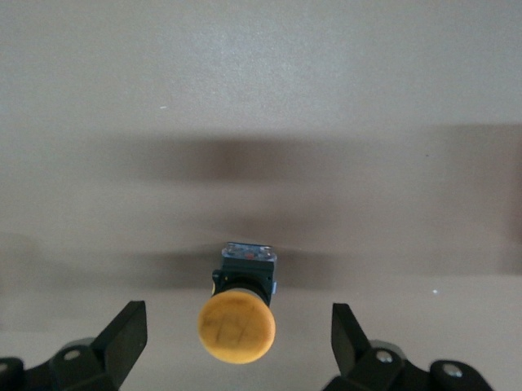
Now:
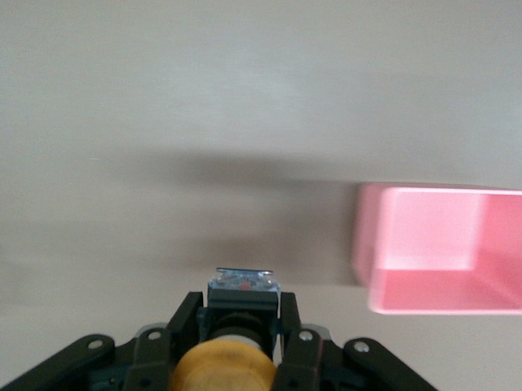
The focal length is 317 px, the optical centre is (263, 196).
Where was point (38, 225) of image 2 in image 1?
[97, 209]
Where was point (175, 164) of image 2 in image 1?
[292, 110]
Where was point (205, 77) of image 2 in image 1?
out of view
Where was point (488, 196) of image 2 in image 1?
out of view
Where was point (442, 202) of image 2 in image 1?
out of view
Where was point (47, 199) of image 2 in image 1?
[108, 170]
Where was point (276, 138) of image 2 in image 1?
[442, 63]
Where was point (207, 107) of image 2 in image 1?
[342, 18]
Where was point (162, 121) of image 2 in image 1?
[274, 44]
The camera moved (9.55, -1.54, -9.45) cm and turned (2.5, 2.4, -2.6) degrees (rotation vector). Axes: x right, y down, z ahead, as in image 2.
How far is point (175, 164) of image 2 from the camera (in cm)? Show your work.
In image 1: (292, 110)
Lens distortion: small
With the camera's turn undone = (292, 110) rotated by (-2.5, -2.4, 2.6) degrees = (282, 126)
Parallax in x = 282 - 175 = 107 px
Pixels from centre = 282 - 263 = 19 px
Depth = (focal length · move right - pixels from centre · move ahead) / parallax = (317 · 9.55 - 19 · (-9.45)) / 107 = (3027.35 - (-179.55)) / 107 = 3206.9 / 107 = 30.0 cm
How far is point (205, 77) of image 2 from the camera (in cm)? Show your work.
In image 1: out of view, so can't triangulate
Estimated depth ≈ 28.5 cm
